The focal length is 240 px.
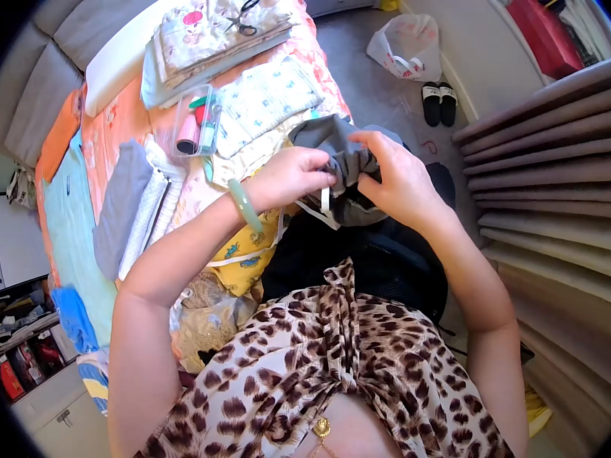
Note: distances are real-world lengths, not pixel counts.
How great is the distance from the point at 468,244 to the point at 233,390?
305 mm

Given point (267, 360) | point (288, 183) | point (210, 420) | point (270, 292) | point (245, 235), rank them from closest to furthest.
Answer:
1. point (210, 420)
2. point (267, 360)
3. point (288, 183)
4. point (270, 292)
5. point (245, 235)

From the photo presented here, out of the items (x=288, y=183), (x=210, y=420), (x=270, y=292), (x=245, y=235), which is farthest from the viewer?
(x=245, y=235)

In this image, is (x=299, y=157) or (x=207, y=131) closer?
(x=299, y=157)

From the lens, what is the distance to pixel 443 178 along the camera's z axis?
0.52 meters

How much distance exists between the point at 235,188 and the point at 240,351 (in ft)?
0.59

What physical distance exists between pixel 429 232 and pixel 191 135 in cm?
47.4

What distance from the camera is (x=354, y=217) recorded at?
0.37m

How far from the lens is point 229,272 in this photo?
50.0cm

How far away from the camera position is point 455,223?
0.791 ft

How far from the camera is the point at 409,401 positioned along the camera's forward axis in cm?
15.4

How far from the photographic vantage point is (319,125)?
0.42 meters

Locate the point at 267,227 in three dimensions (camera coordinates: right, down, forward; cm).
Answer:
(-8.0, -0.4, 49.7)

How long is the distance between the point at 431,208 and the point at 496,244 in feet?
3.58

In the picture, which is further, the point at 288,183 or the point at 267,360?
the point at 288,183

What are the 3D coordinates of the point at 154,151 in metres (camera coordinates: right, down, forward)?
(-0.399, -0.201, 0.498)

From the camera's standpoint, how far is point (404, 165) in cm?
24.3

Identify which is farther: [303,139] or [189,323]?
[189,323]

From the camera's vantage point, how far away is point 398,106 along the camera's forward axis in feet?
3.11

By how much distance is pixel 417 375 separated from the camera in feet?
0.61

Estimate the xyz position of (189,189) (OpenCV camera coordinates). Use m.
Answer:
(-0.285, -0.096, 0.520)

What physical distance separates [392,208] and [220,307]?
0.43 m

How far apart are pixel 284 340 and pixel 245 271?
29.3 cm
